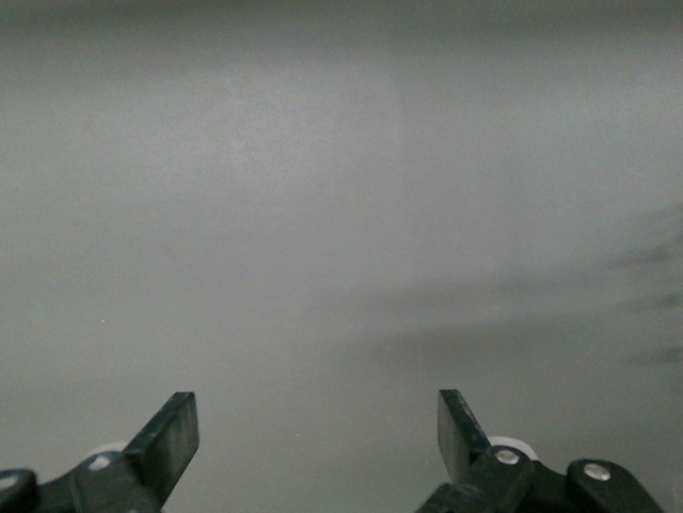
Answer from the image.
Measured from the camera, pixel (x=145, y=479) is 11.5 cm away.
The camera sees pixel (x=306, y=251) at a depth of 55.9 cm.
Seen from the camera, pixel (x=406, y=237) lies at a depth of 55.4 cm.
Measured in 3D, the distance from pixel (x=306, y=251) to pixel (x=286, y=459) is 30.8 cm.
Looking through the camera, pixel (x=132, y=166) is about 54.4 cm away.
